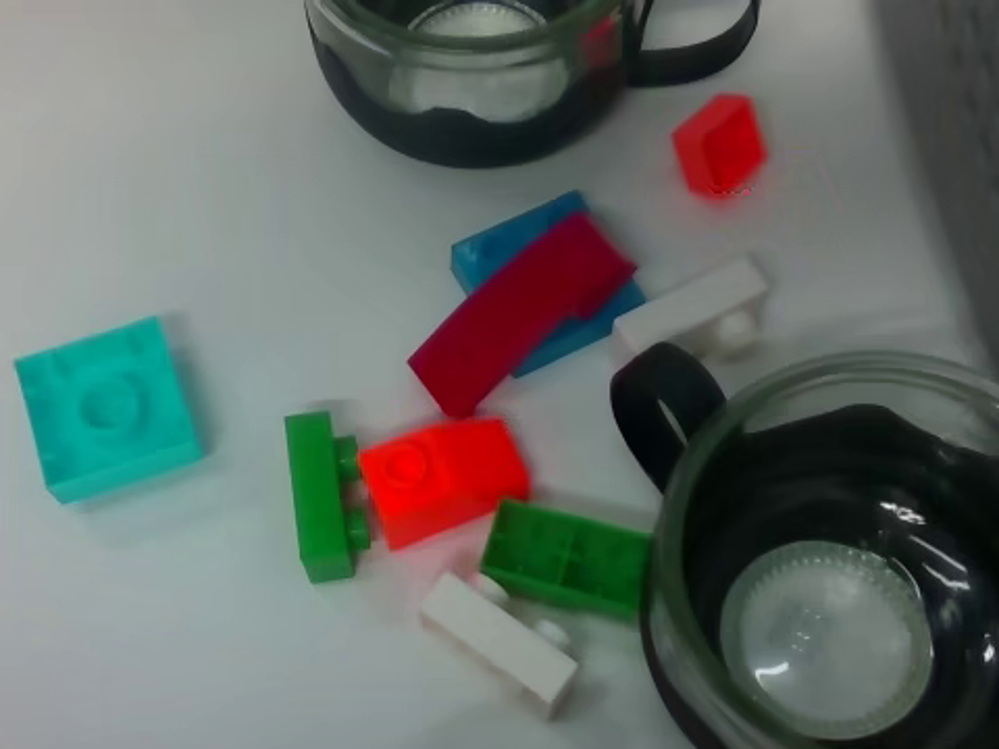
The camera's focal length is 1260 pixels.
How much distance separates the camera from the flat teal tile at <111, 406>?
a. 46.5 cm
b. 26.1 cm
b
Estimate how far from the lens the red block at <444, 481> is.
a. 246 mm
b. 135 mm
a
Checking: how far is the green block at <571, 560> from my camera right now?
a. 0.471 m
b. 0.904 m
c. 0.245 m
c
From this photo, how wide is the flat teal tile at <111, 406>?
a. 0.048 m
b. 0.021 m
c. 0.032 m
c
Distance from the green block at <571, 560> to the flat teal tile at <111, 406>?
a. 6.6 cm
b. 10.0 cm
b
